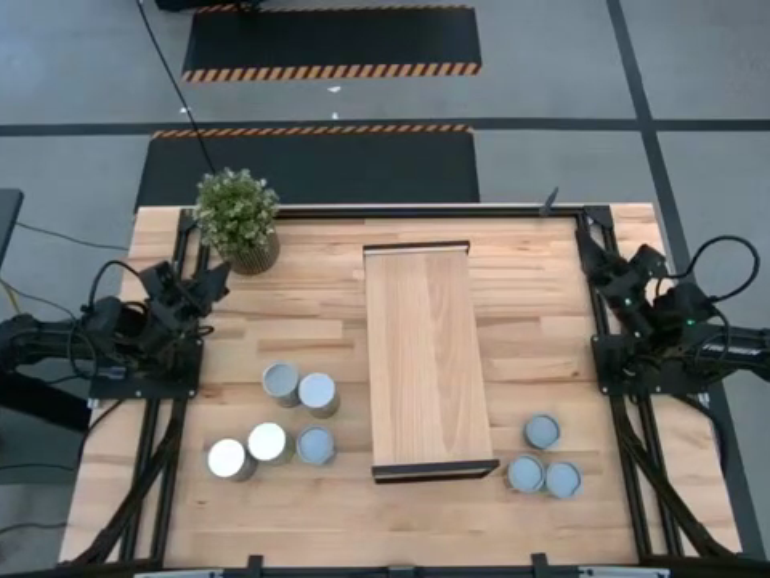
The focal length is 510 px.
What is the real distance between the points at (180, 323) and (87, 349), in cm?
26.5
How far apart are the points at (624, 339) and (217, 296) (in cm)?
68.3
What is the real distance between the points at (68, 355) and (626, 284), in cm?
94.8
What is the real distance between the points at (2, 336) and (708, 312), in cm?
118.3
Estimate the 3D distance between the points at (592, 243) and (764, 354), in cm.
35.4
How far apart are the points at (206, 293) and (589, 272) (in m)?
0.605
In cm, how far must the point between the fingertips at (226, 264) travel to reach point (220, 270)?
1.5
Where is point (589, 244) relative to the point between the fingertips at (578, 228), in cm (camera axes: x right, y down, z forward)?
1.4, 2.7, -1.1
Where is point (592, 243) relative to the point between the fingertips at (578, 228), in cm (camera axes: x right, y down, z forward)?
1.9, 2.5, -1.3
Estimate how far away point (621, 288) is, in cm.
75.3
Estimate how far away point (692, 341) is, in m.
0.845
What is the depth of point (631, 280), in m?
0.747
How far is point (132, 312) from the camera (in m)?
0.796
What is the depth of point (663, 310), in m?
0.788
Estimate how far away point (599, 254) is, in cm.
82.1
